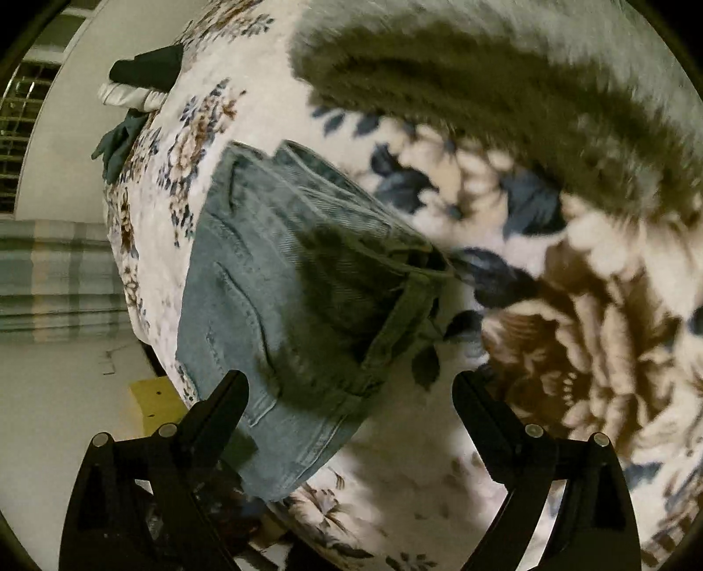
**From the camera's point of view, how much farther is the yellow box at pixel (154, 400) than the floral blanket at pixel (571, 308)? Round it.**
0.67 m.

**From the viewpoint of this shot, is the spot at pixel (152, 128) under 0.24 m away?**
No.

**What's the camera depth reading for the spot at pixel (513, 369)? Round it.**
0.13 m.

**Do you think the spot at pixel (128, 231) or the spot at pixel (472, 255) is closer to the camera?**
The spot at pixel (472, 255).

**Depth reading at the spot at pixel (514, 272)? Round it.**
0.13 m.

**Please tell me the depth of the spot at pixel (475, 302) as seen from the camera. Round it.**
0.15 m.

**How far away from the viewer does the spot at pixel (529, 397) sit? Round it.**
0.13 m.

